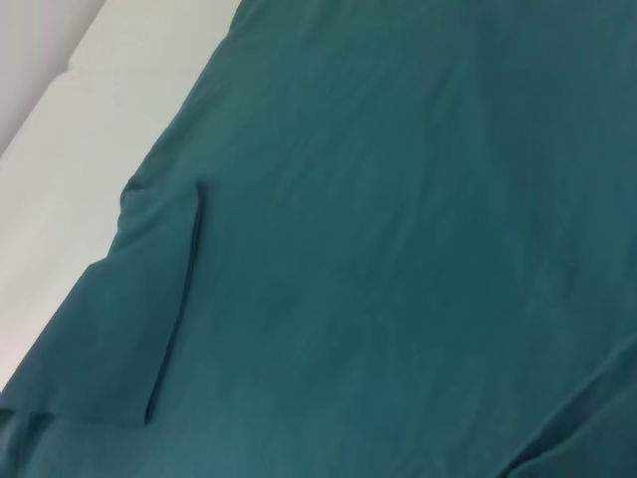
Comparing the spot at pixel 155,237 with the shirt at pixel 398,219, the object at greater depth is the spot at pixel 155,237.
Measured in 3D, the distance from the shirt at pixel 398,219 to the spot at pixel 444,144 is two inches.
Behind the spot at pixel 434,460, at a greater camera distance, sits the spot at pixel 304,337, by three inches.
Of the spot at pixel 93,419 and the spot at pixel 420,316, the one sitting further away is the spot at pixel 93,419.
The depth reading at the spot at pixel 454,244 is thirteen inches.
